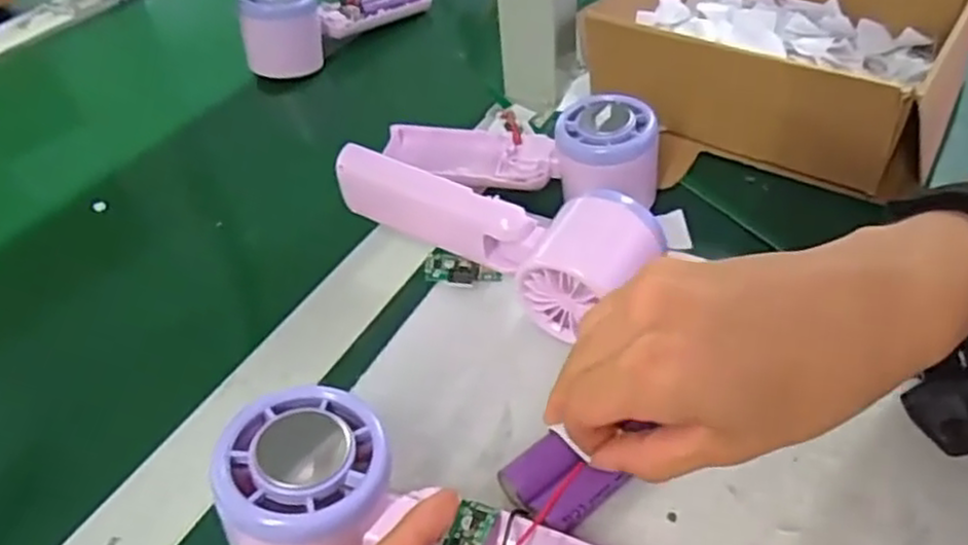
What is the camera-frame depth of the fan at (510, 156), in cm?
43.3
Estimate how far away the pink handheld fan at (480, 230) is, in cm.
37.0
